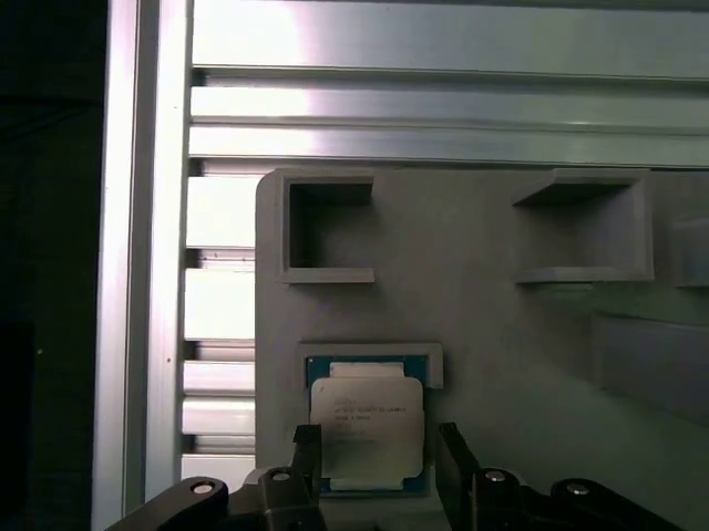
**Question:** Using depth, how far is the grey tray seen at (476, 321) from the cpu seen at (366, 425) in cm? A rough figure will do. Use a full sentence.
**Answer:** As the crow flies, the grey tray seen at (476, 321) to the cpu seen at (366, 425) is 6 cm.

**Question:** Give the 3D distance separating the surface at (672, 63) and the surface at (484, 291). In cm, please. A rough figure will do. Use a full sentence.
**Answer:** The real-world distance between the surface at (672, 63) and the surface at (484, 291) is approximately 13 cm.

**Question:** What's the straight distance from the surface at (201, 423) over to the surface at (214, 229) in cm? A rough figure will do. Use a full sentence.
**Answer:** In the real scene, the surface at (201, 423) and the surface at (214, 229) are separated by 8 cm, point to point.

**Question:** the depth at the surface at (484, 291) in cm? A rough figure will do. Use a full sentence.
**Answer:** Looking through the camera, the surface at (484, 291) is about 18 cm away.

**Question:** Distance, the surface at (403, 349) to the surface at (215, 93) in cm? A rough figure will do. Use a full sentence.
**Answer:** The distance separating the surface at (403, 349) and the surface at (215, 93) is roughly 14 cm.

**Question:** How much distance separates the camera from the grey tray seen at (476, 321) in cm? A rough figure will do. Use a full sentence.
**Answer:** In camera coordinates, the grey tray seen at (476, 321) has a depth of 18 cm.

